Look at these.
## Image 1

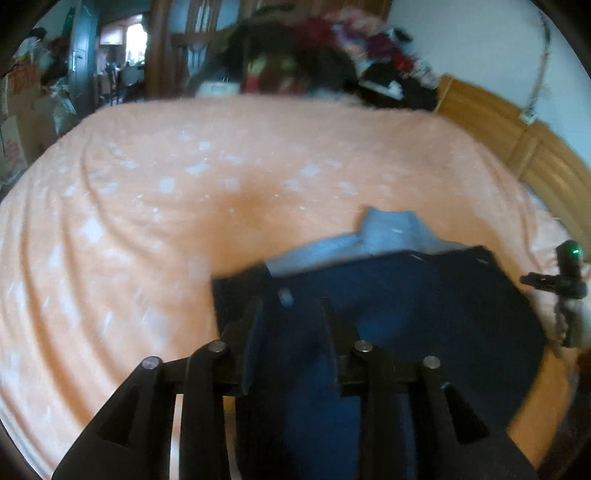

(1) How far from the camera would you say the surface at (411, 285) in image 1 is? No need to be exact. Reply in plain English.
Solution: Its depth is about 23 centimetres.
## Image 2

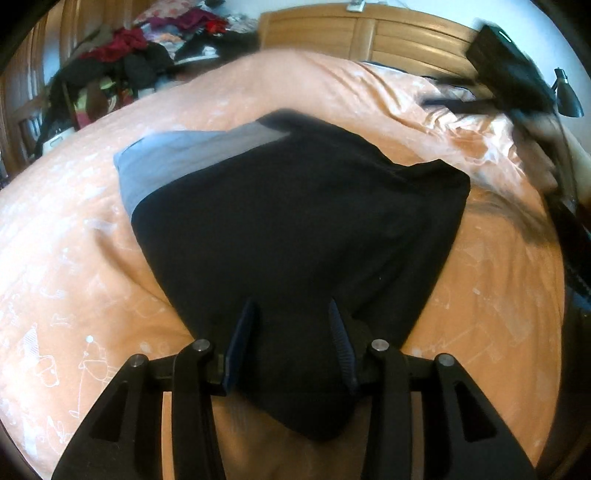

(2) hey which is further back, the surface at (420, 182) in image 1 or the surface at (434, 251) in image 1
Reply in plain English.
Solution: Looks like the surface at (420, 182) in image 1.
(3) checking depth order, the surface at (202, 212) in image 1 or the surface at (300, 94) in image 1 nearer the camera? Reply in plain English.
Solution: The surface at (202, 212) in image 1 is in front.
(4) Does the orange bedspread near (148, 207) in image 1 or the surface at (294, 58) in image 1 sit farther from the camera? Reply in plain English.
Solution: The surface at (294, 58) in image 1 is further.
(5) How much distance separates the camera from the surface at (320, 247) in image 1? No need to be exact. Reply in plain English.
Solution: Somewhere near 27 centimetres.
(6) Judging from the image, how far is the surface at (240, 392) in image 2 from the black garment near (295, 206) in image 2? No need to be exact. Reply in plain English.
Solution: Close to 12 centimetres.
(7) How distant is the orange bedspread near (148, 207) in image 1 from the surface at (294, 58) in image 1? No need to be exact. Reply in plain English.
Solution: approx 142 centimetres
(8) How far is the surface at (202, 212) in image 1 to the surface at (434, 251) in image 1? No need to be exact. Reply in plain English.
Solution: I get 35 centimetres.
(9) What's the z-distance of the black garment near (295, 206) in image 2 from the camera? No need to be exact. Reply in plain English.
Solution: 15 centimetres.
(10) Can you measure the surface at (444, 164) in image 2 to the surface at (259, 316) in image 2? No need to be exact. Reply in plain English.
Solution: Approximately 23 centimetres.
